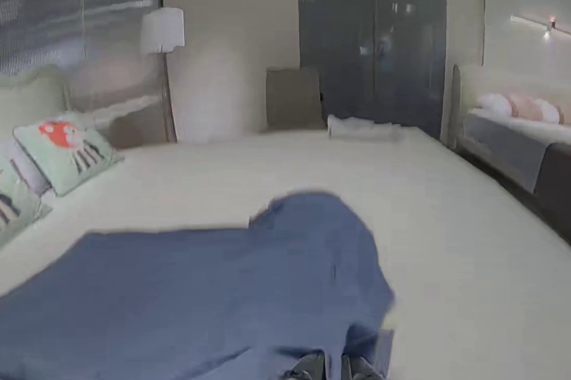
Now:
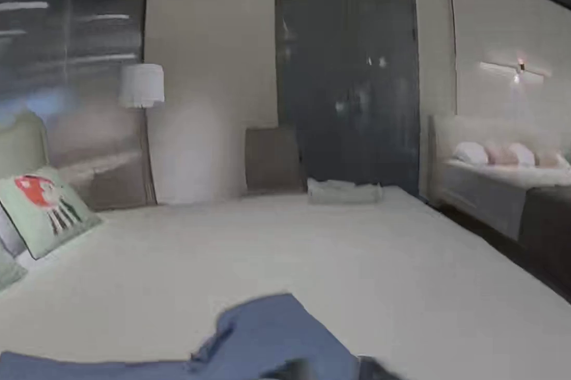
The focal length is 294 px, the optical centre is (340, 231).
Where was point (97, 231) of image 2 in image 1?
[120, 167]
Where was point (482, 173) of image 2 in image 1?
[504, 124]
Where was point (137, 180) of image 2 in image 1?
[158, 120]
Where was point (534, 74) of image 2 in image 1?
[565, 34]
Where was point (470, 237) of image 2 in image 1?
[483, 179]
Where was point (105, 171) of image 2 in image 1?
[127, 113]
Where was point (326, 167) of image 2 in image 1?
[348, 106]
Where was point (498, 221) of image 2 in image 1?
[516, 172]
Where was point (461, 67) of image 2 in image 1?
[490, 19]
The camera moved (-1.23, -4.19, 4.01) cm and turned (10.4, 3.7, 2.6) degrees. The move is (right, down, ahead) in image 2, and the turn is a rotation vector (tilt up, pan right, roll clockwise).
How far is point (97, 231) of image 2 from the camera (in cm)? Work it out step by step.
In image 1: (120, 167)
Lens distortion: too large to triangulate
Depth ≈ 93.4 cm
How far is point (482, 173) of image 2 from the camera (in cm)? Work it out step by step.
In image 1: (504, 124)
Lens distortion: too large to triangulate
Depth ≈ 211.5 cm
